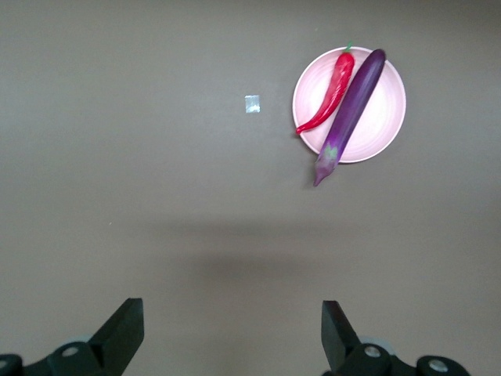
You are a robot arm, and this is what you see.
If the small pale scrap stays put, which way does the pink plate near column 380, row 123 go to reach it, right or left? left
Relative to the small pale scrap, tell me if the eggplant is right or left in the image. right
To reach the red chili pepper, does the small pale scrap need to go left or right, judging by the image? right
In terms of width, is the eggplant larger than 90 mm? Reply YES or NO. NO
